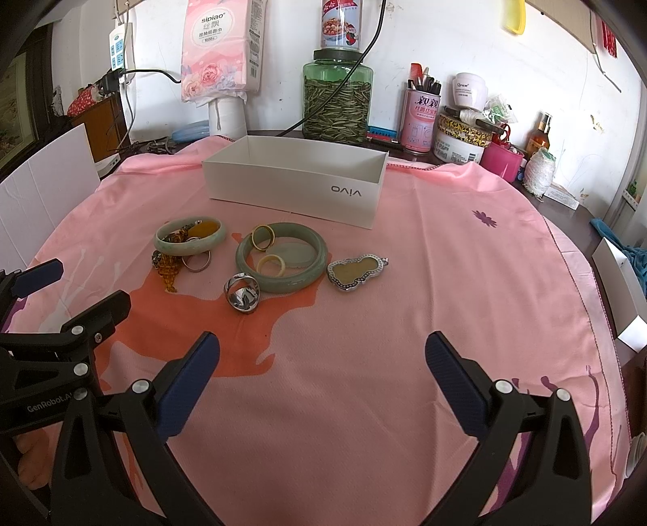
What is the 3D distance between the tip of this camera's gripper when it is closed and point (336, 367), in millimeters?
24

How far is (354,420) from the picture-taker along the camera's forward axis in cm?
11.1

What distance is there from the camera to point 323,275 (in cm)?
18.1

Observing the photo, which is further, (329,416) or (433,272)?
(433,272)

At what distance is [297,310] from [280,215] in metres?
0.110

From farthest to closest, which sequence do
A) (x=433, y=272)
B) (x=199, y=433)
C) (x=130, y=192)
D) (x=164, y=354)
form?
(x=130, y=192) > (x=433, y=272) > (x=164, y=354) > (x=199, y=433)

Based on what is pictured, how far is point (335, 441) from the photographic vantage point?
102 mm

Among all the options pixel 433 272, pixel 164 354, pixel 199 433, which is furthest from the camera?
pixel 433 272

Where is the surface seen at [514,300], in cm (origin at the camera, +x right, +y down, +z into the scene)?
(16.6, 3.1, 16.5)

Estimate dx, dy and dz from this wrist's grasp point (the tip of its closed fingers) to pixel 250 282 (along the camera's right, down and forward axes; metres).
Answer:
(-0.049, -0.024, 0.034)

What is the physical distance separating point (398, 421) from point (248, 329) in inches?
4.12

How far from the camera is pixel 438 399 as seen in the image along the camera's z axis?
0.117m

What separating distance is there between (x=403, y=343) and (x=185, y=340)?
5.45 inches

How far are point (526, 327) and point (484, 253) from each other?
0.087 meters

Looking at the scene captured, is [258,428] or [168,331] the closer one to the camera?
[258,428]

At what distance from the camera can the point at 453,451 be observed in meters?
0.093

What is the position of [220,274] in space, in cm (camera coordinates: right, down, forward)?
(-7.7, 0.8, 17.8)

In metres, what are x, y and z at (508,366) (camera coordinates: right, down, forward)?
(0.130, 0.071, 0.126)

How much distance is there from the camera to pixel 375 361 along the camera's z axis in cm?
13.5

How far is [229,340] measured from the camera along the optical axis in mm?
142

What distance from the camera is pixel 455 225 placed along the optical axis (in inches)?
9.21

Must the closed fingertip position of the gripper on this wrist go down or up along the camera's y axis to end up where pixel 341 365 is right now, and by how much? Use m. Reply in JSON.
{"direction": "down", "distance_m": 0.022}

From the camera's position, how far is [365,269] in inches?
7.12

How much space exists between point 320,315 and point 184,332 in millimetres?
92

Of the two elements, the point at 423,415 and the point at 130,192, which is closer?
the point at 423,415

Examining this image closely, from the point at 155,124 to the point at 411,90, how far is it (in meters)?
0.615

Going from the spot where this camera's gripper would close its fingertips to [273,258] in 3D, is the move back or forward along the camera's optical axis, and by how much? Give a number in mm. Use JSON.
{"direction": "forward", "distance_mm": 56}
